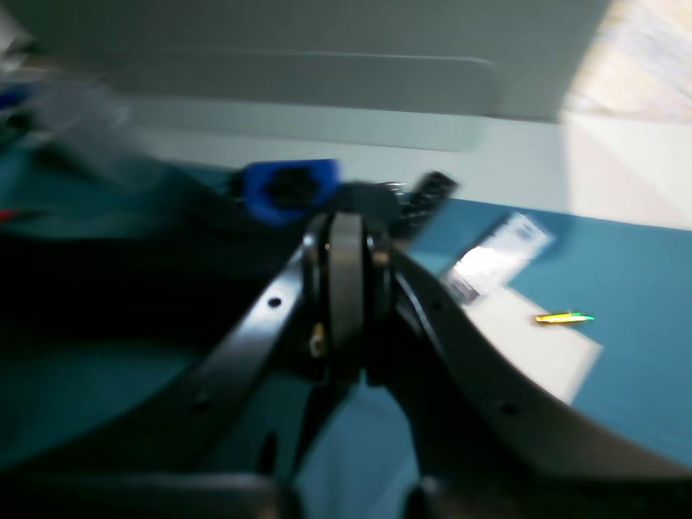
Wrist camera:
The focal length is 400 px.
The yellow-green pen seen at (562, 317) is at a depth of 44.1 centimetres.
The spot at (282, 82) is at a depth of 56.9 centimetres.
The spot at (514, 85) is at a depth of 49.9 centimetres.
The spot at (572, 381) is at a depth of 42.3 centimetres.
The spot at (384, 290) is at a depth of 9.4 centimetres.
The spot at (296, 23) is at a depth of 47.6 centimetres.
